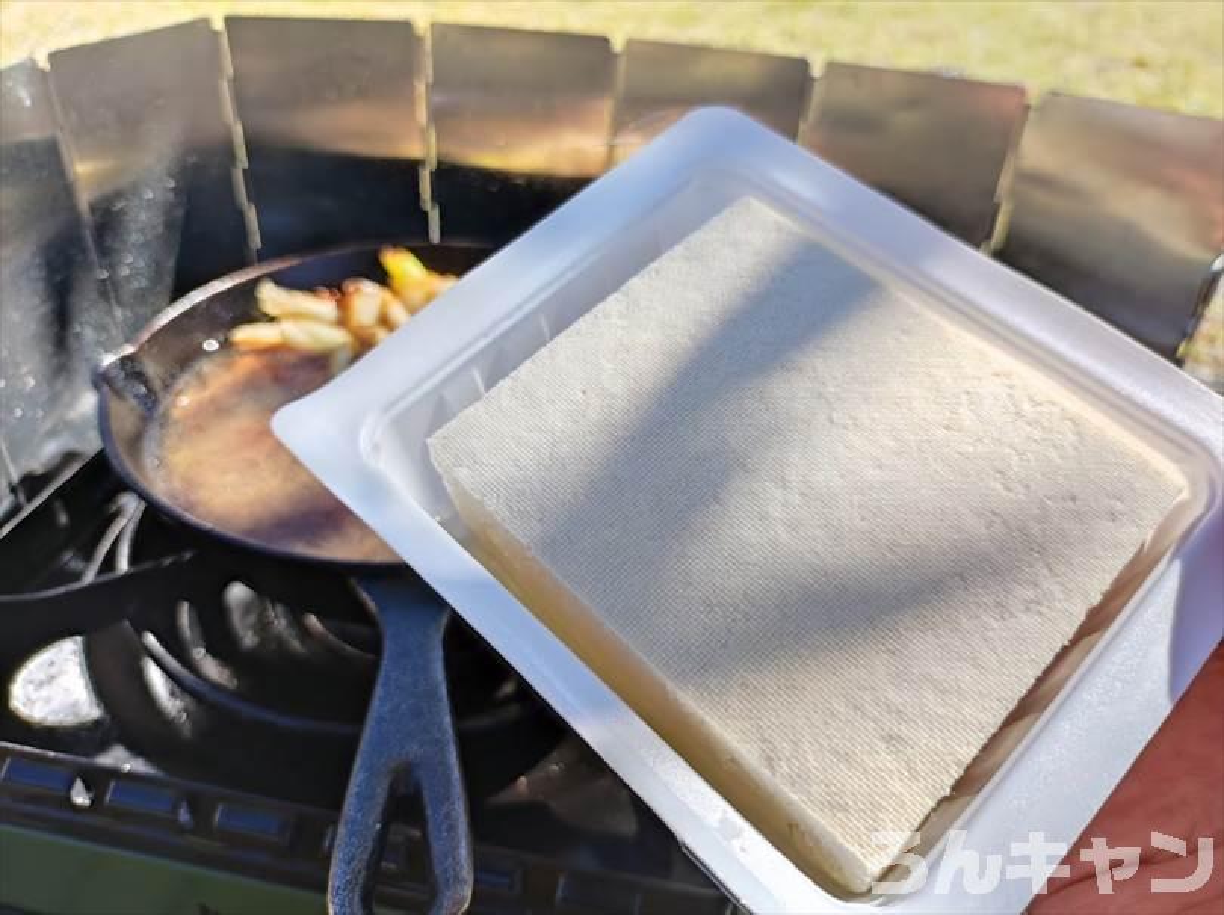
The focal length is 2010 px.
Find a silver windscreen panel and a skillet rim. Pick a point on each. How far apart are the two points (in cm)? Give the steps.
Silver windscreen panel: at (153, 162), depth ≈ 86.7 cm
Skillet rim: at (179, 311), depth ≈ 84.0 cm
Offset in the image plane ≈ 6.8 cm
Depth offset = 86.7 - 84.0 = 2.7 cm
Total distance = √(offset in the image plane² + depth offset²) = √(6.8² + 2.7²) = 7.3 cm
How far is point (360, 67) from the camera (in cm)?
87.3
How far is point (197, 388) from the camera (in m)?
0.85
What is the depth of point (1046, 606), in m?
0.62
